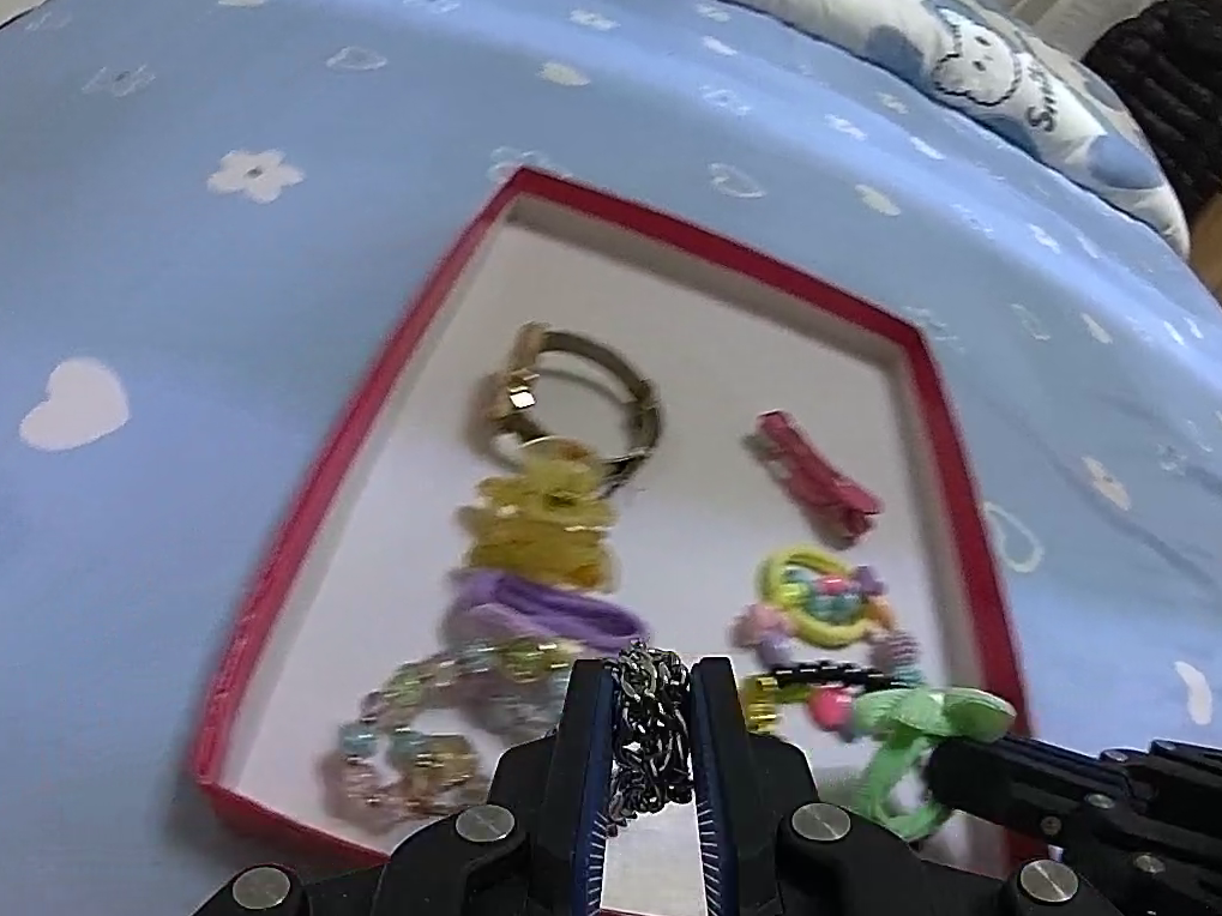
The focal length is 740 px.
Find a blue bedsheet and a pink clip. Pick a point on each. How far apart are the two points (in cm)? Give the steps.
Blue bedsheet: pixel (377, 88), depth ≈ 35.2 cm
Pink clip: pixel (843, 510), depth ≈ 25.9 cm
Difference across the image ≈ 32.4 cm
Depth difference = 35.2 - 25.9 = 9.3 cm
Total distance = √(difference across the image² + depth difference²) = √(32.4² + 9.3²) = 33.7 cm
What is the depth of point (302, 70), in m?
0.339
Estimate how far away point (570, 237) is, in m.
0.323
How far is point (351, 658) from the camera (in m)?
0.168
